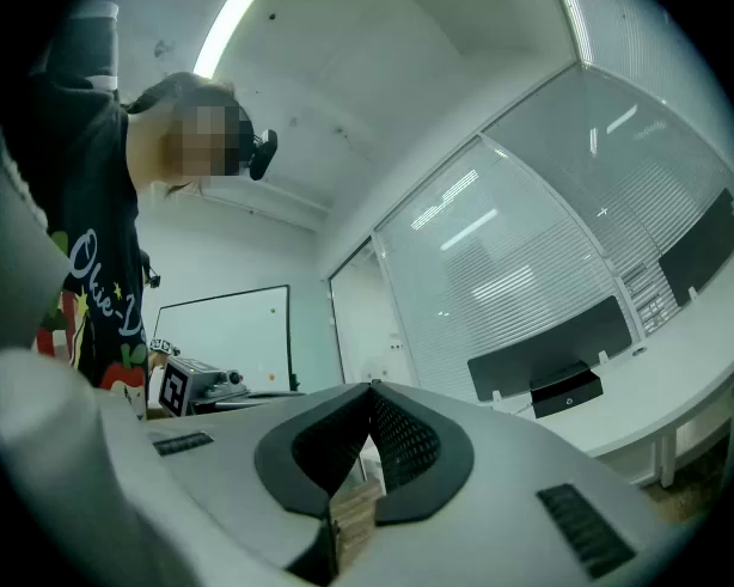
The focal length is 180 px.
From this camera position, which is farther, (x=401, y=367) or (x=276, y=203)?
(x=276, y=203)

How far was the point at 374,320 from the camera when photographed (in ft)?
5.09

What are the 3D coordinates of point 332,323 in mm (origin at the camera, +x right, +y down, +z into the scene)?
(-379, 333, 1969)

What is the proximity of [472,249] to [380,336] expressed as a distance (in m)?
0.95

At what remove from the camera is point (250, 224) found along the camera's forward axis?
211.4 centimetres

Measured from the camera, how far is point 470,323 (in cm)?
90.1

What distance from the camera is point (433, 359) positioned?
102.9cm

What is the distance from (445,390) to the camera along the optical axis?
3.041ft

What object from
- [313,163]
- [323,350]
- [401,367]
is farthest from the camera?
[313,163]

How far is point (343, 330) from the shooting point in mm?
1859

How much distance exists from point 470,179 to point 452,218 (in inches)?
12.15

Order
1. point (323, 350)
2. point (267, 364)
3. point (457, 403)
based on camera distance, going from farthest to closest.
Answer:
point (323, 350) → point (267, 364) → point (457, 403)

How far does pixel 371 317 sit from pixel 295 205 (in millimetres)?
2066

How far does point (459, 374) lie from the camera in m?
0.89

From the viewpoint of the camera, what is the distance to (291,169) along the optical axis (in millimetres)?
2037

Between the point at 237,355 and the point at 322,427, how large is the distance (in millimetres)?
1110

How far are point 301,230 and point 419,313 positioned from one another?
221.4 centimetres

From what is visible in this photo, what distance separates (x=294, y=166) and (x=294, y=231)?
2.963 feet

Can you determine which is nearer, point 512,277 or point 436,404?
point 436,404

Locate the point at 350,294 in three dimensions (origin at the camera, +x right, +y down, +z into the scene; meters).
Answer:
(-0.169, 0.013, 1.874)

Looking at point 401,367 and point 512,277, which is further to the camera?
point 401,367

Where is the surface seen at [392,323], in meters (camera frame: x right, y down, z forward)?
(0.199, 0.233, 1.380)

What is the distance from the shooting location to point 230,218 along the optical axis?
6.479 feet
